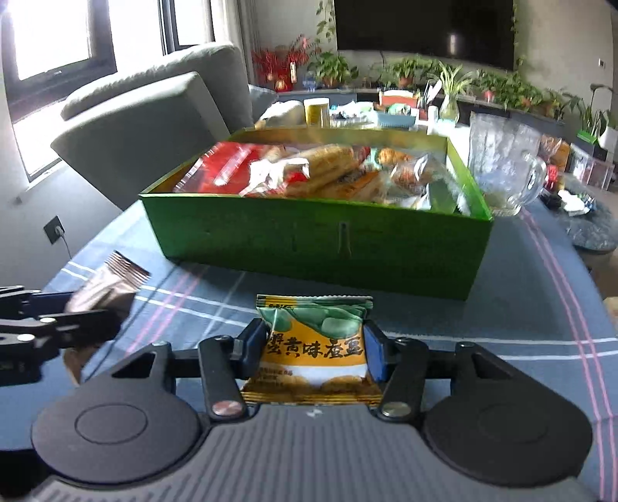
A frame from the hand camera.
Between the spot at <179, 389> and the spot at <386, 84>, the one lying at greater depth is the spot at <386, 84>.
Looking through the camera, the spot at <198, 182> is about 9 inches away.
Between the spot at <198, 182> and the spot at <386, 84>, the distance is 93 inches.
The range from the camera to the spot at <350, 168> is 8 inches.
From the look of it, the spot at <280, 207> is 7 inches from the camera.
The spot at <302, 68> lies at roughly 79 inches from the camera.
